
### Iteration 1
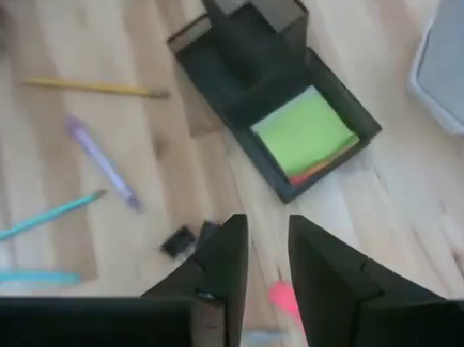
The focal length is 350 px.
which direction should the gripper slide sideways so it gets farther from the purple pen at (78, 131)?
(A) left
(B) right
B

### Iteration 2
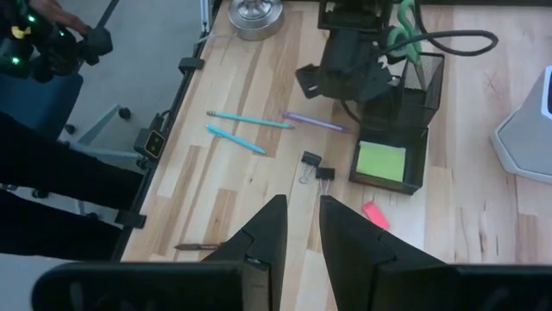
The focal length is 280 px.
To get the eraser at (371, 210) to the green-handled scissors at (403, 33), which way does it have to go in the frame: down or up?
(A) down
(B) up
B
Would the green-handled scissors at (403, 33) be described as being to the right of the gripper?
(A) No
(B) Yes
B
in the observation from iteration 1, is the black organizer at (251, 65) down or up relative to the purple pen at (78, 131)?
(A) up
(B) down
A
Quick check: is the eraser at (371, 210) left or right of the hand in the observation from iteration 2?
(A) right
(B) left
A
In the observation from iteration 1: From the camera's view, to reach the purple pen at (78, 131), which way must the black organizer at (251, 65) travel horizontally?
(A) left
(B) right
A
